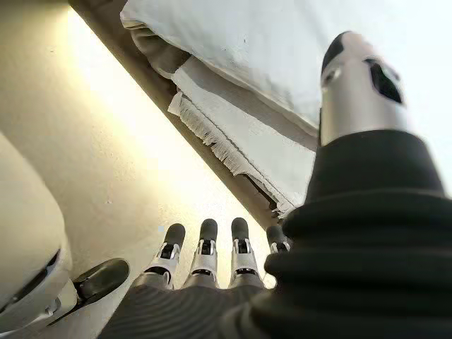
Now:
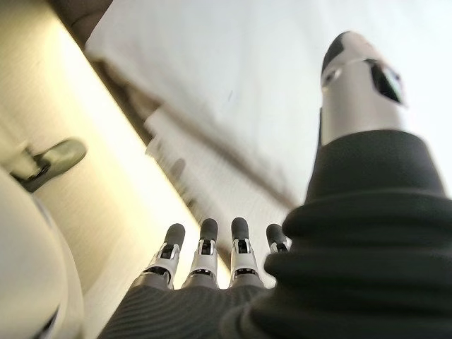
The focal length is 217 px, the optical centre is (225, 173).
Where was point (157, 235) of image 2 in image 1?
[174, 191]
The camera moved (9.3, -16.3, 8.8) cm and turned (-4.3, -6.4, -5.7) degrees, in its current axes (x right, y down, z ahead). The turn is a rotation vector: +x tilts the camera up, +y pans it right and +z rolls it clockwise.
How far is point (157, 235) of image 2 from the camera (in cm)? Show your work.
Same point in image 1: (174, 191)
Lens distortion: small
Without the rotation = (174, 191) rotated by (4.3, 6.4, 5.7) degrees = (198, 171)
Shift in y = 171 - 235 = -64 px
Pixels from centre = 171 - 173 = -2 px
Depth = (focal length · move down - pixels from centre · move ahead) / shift = (217 · (-16.3) - (-2) · 8.8) / (-64) = (-3537.1 - (-17.6)) / (-64) = -3519.5 / (-64) = 55.0 cm
